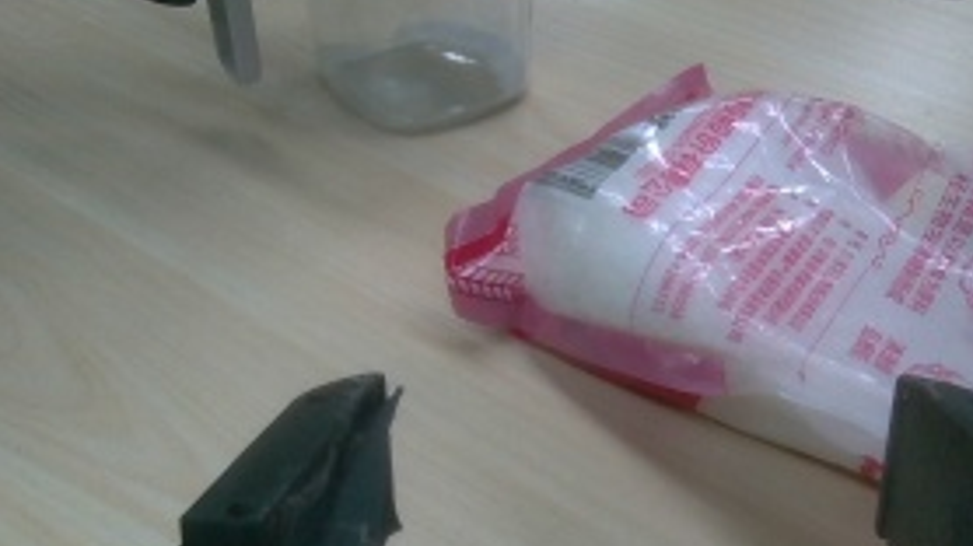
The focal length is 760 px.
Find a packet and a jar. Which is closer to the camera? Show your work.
Packet: at (764, 253), depth ~ 18.4 cm
Jar: at (421, 8), depth ~ 23.3 cm
Comparison: 18.4 < 23.3
Closer: packet
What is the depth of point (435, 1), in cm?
23.2
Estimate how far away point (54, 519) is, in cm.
17.6
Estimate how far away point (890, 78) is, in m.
0.345
